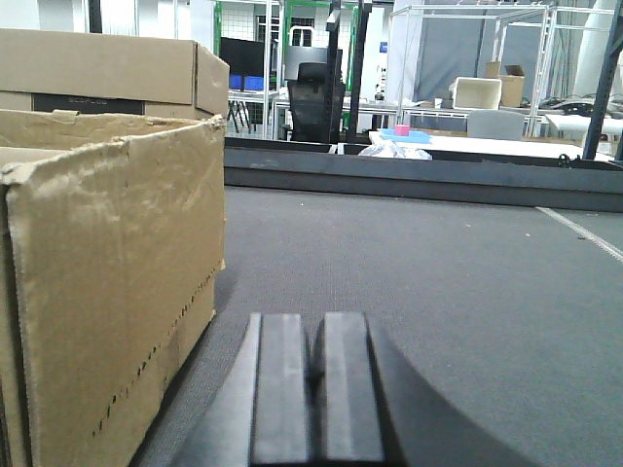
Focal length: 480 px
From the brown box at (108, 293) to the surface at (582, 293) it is 22.1 inches.
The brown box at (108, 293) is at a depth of 9.1 inches.
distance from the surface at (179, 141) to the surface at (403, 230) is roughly 21.5 inches
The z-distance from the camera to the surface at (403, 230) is 31.6 inches.
